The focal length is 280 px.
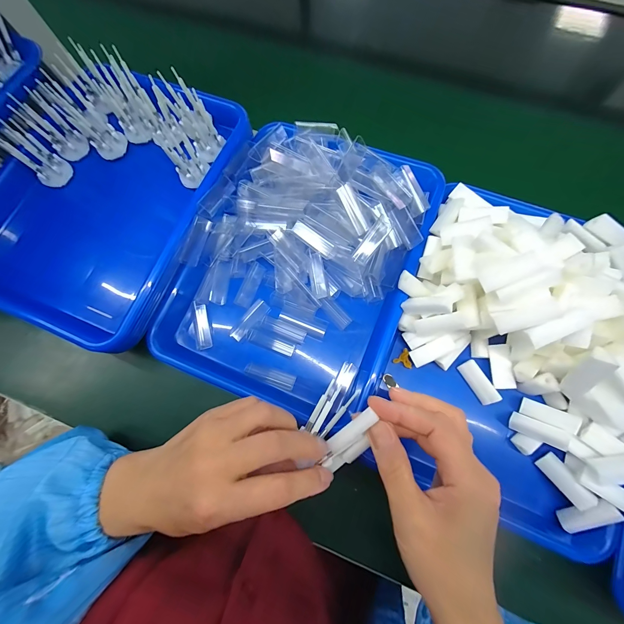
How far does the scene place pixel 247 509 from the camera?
0.562ft

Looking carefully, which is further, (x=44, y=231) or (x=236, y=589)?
(x=44, y=231)

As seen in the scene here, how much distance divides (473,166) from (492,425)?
1103mm

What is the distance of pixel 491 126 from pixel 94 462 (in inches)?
53.45

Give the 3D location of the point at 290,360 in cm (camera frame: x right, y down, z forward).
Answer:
(-2.4, 5.5, 32.0)

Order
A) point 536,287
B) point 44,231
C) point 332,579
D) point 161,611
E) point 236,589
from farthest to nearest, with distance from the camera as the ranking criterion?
point 44,231 → point 332,579 → point 536,287 → point 236,589 → point 161,611

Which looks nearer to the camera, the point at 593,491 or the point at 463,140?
the point at 593,491

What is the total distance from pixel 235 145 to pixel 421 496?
0.394 meters

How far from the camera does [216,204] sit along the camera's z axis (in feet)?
1.093

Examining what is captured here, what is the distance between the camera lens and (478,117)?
1013mm

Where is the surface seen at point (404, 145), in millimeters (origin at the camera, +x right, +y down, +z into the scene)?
(392, -704, 1197)

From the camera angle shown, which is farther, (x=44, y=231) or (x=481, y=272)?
(x=44, y=231)

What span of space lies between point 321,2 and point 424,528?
55.98 inches

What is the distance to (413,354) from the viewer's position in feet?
0.998

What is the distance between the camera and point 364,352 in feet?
1.036

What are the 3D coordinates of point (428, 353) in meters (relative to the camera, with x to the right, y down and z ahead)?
(0.124, 0.043, 0.300)

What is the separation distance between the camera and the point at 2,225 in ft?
1.137

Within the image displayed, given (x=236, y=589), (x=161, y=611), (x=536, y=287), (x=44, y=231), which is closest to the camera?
(x=161, y=611)

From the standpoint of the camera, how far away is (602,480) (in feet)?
0.801

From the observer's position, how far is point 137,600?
16.5 cm

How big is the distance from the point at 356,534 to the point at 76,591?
0.743ft

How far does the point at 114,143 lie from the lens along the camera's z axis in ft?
1.169

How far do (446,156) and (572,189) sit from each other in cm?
44.3
